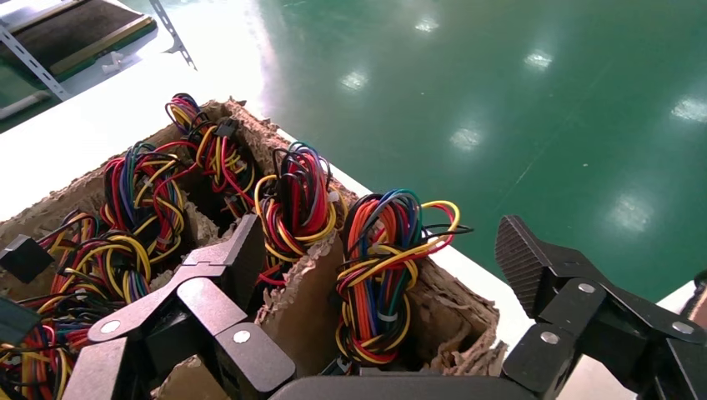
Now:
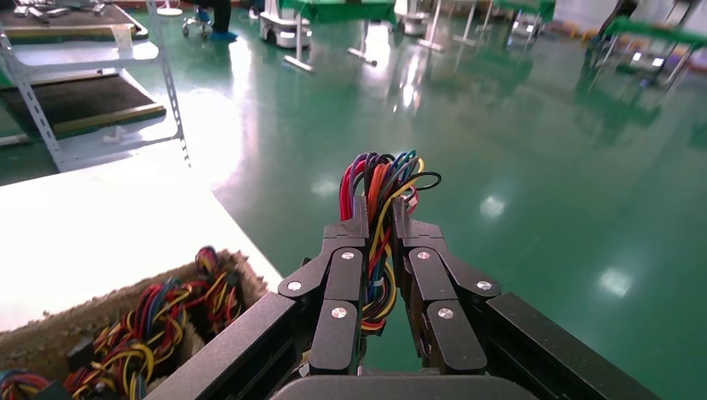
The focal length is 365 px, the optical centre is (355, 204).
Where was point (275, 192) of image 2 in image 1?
[298, 86]
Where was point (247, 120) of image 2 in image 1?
[248, 17]
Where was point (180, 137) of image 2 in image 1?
[179, 47]
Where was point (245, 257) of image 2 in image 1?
[241, 103]
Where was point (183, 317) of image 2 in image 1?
[178, 195]
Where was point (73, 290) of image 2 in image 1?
hidden
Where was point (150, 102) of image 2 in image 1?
[136, 16]
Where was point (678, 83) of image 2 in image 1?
out of view
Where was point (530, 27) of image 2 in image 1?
out of view
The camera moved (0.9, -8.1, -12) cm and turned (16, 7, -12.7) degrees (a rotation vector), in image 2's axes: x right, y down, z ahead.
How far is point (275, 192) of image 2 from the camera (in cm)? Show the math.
Match in image 1: (298, 86)
Lens distortion: small
With the camera's turn undone = (298, 86) rotated by (-16, -7, 12.7) degrees = (271, 176)
Parallax in y = 176 − 192 = -16 px
Pixels from centre = 176 − 204 = -28 px
Depth = (focal length × move down − pixels from centre × move ahead) ÷ parallax = (365 × (-8.1) − (-28) × (-12)) ÷ (-16) = (-2956.5 − 336) ÷ (-16) = -3292.5 ÷ (-16) = 205.8 cm
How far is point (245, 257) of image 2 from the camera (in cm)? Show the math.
Match in image 1: (241, 103)
Lens distortion: small
With the camera's turn undone = (241, 103) rotated by (-16, -7, 12.7) degrees = (211, 178)
Parallax in y = 178 − 257 = -79 px
Pixels from centre = 178 − 204 = -26 px
Depth = (focal length × move down − pixels from centre × move ahead) ÷ parallax = (365 × (-8.1) − (-26) × (-12)) ÷ (-79) = (-2956.5 − 312) ÷ (-79) = -3268.5 ÷ (-79) = 41.4 cm
